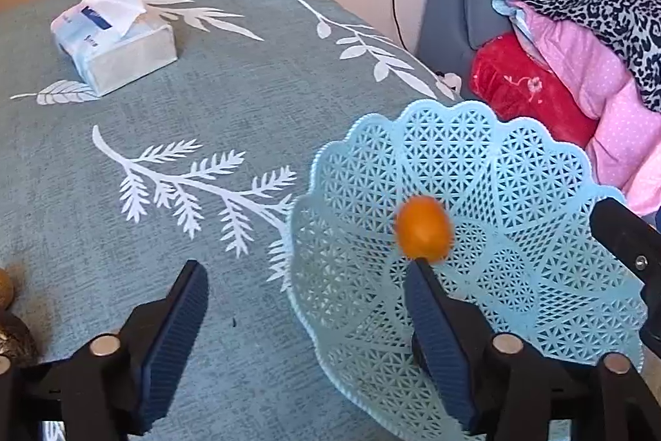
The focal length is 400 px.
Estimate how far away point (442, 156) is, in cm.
25.7
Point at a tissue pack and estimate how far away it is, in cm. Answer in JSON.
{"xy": [114, 48], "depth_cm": 30.9}
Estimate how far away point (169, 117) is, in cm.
30.9
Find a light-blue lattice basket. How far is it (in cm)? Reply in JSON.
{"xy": [536, 190], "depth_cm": 24.0}
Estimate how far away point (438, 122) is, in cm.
25.2
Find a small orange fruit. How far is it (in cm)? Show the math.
Position in the image: (424, 227)
Edge pixels: (394, 229), (453, 229)
Apparent span = 453 - 394 = 59 px
Actual span ≈ 3.5 cm
Depth = focal length * actual span / apparent span = 400 * 3.5 / 59 = 23.7 cm
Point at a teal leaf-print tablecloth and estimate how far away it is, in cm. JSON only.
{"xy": [85, 223], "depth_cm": 23.3}
